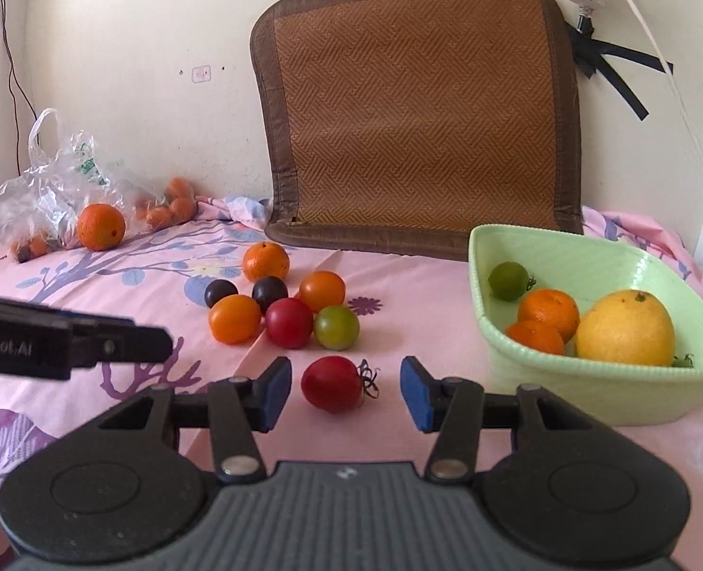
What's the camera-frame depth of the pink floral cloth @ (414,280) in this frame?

294 mm.

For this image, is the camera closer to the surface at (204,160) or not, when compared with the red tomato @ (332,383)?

No.

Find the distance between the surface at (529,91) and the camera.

309 mm.

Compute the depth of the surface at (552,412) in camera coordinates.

74 mm.

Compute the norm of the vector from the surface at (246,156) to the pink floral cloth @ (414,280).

308 mm.

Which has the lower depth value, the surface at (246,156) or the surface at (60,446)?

The surface at (60,446).

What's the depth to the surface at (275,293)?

229 mm.

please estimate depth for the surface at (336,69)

360 mm.

